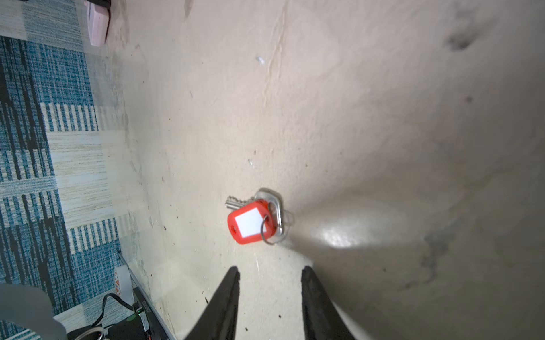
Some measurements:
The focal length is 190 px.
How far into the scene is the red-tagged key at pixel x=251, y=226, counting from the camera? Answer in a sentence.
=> The red-tagged key at pixel x=251, y=226 lies at roughly 11.8 cm from the camera.
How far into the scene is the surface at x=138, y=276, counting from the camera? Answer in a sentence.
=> The surface at x=138, y=276 lies at roughly 43.4 cm from the camera.
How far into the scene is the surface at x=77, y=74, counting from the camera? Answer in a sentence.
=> The surface at x=77, y=74 lies at roughly 53.7 cm from the camera.
